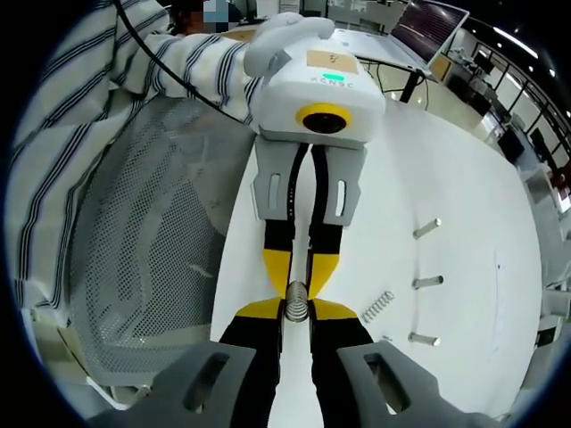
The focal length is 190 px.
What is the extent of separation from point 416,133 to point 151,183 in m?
0.543

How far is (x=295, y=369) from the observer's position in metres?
0.183

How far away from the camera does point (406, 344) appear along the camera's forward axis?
0.191m

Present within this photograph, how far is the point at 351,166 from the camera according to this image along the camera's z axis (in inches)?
5.18

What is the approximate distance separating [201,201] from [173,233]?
0.067 meters

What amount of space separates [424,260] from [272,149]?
27.5 centimetres

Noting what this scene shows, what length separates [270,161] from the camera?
0.428 feet

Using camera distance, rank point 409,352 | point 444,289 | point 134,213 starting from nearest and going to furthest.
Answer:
point 134,213 → point 409,352 → point 444,289

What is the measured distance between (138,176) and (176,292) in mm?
151

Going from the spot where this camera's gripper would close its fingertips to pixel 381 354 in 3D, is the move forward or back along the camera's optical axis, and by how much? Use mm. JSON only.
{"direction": "back", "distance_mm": 77}

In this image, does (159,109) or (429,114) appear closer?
(159,109)

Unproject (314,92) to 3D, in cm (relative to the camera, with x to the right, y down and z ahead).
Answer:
(0.9, -5.4, 6.7)

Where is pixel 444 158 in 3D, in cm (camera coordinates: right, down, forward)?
(37.4, -14.9, 33.8)

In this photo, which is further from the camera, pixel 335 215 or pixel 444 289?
pixel 444 289

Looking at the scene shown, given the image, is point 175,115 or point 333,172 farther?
point 175,115

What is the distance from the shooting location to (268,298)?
222 millimetres

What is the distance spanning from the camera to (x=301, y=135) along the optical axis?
0.373 feet

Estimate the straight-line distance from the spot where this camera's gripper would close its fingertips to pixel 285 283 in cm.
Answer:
2.1

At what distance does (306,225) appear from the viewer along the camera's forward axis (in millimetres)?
262

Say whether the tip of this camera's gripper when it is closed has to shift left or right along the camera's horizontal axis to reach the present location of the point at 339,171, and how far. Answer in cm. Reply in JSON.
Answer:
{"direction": "right", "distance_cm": 3.0}

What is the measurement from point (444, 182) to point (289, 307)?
40.5 centimetres

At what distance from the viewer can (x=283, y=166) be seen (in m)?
0.131

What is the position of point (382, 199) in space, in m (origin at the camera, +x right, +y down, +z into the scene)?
(0.145, -0.031, 0.282)

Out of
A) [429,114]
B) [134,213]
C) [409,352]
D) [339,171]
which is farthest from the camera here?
[429,114]

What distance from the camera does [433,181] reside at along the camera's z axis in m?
0.305

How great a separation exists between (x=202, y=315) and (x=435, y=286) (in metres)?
0.357

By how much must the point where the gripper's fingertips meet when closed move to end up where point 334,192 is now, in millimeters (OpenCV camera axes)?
(26, -81, 9)
